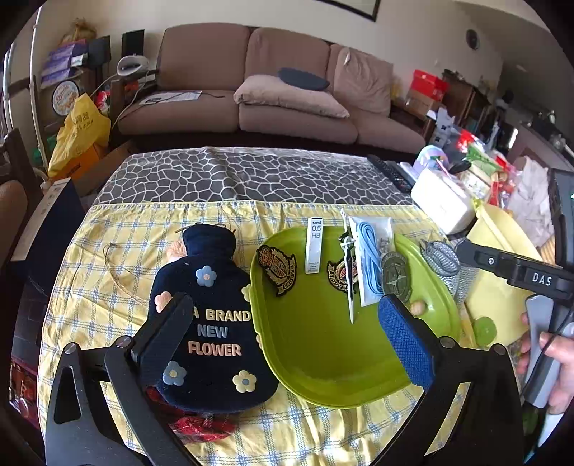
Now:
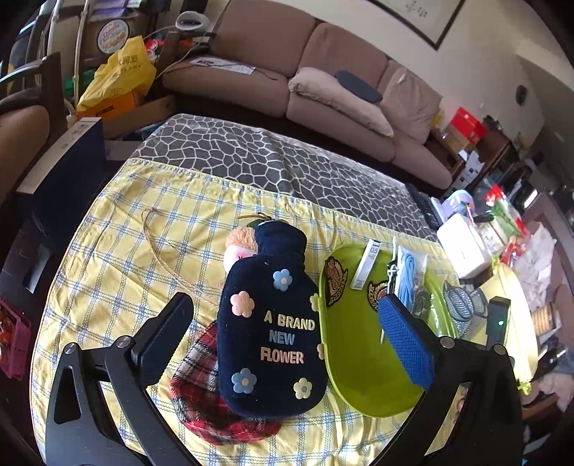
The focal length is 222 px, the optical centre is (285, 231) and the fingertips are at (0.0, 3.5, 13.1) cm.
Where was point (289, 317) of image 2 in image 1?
[219, 311]
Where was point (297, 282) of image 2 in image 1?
[222, 276]
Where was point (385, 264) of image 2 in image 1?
[337, 239]
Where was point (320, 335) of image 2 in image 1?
[253, 324]
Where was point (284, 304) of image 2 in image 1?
[212, 299]
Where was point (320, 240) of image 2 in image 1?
[265, 233]
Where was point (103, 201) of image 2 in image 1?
[73, 248]
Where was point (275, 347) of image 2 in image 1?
[205, 341]
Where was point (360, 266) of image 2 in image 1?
[307, 248]
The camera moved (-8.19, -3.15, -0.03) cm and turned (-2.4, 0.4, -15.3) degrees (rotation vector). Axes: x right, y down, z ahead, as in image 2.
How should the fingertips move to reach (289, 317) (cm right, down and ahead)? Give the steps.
Same point in image 1: (219, 311)
Lens distortion: too large to triangulate
Depth by eye ≈ 19.0 cm
Right of the camera ≈ 0.4 cm
Down from the camera ≈ 7.8 cm
From the fingertips = (right, down, depth) - fingertips = (0.4, 7.8, 19.0) - (0.0, 3.5, 13.1) = (0.4, 4.3, 5.9) cm
Between the fingers? no
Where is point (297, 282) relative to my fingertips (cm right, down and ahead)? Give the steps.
Same point in image 1: (222, 276)
Lens distortion: small
Without the rotation = (222, 276) rotated by (2.4, -0.4, 15.3) degrees = (212, 248)
Disparity in x = 212 - 297 = -85 px
Pixels from centre = 212 - 285 = -73 px
Depth = (focal length · move right - pixels from centre · move ahead) / disparity = (222 · (-8.19) - (-73) · (-0.03)) / (-85) = (-1818.18 - 2.19) / (-85) = -1820.37 / (-85) = 21.4 cm
Right of the camera ≈ 1.2 cm
Down from the camera ≈ 5.1 cm
From the fingertips = (right, down, depth) - fingertips = (1.2, 5.1, 21.4) - (0.0, 3.5, 13.1) = (1.2, 1.6, 8.3) cm
Between the fingers? no
